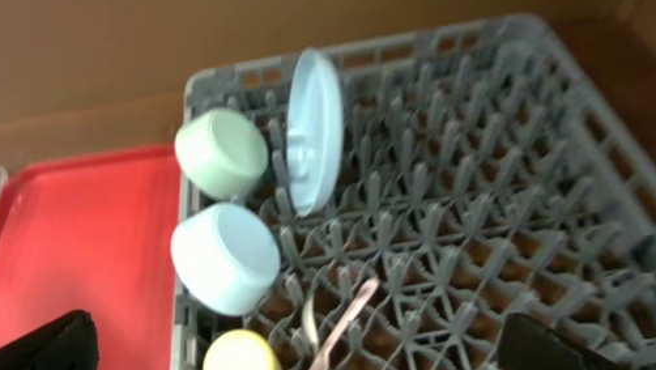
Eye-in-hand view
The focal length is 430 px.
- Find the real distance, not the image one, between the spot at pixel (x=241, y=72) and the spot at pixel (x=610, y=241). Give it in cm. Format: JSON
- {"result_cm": 48.2}
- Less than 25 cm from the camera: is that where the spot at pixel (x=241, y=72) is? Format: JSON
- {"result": false}
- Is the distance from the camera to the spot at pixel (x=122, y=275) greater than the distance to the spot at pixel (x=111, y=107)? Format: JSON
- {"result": false}
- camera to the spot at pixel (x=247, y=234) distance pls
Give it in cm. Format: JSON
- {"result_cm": 43.1}
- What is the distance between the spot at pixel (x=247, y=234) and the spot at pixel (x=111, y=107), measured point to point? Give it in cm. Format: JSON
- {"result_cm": 43.2}
